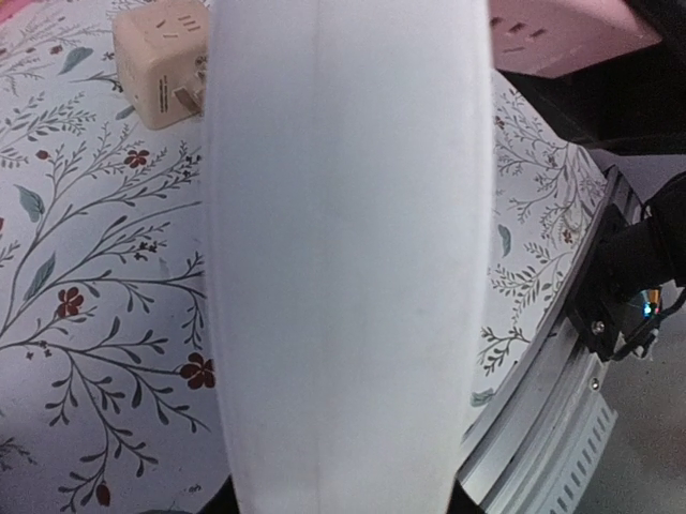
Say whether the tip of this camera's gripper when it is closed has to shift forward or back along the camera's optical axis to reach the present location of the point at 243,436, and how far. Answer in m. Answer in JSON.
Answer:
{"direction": "back", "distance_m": 0.049}

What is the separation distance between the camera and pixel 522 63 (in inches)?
3.41

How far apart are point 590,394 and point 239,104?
310 millimetres

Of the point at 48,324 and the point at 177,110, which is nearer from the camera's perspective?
the point at 48,324

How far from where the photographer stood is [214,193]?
41 millimetres

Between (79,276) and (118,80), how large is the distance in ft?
0.450

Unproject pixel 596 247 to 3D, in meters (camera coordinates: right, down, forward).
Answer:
(0.245, -0.004, 0.290)

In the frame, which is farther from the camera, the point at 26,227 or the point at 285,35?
the point at 26,227

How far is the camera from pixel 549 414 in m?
0.207

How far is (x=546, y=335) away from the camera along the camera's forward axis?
23.4 centimetres

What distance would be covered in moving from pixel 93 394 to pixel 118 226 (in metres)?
0.084

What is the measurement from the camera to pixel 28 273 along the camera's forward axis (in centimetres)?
13.7

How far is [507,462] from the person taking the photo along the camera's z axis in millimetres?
184

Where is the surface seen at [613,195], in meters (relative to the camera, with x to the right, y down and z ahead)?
(0.346, -0.072, 0.370)

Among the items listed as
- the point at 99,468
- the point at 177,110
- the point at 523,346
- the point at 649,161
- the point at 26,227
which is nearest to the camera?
the point at 99,468

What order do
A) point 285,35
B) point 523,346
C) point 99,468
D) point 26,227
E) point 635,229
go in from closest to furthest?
point 285,35
point 99,468
point 26,227
point 523,346
point 635,229

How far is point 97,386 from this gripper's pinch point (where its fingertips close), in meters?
0.118

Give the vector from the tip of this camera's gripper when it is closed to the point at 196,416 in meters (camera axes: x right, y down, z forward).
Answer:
(-0.065, 0.022, 0.051)

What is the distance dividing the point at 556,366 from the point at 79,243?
312 mm

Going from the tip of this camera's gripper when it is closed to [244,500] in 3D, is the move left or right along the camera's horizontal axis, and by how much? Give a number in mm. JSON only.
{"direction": "left", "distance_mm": 16}

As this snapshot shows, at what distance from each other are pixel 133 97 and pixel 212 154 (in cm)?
18.9

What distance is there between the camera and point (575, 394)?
0.222m

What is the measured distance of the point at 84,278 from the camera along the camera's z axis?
5.83 inches

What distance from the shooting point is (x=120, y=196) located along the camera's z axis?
0.170 meters

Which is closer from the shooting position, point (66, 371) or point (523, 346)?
point (66, 371)

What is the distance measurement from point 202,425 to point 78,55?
260mm

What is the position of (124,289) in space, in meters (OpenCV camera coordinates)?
(-0.104, 0.018, 0.154)
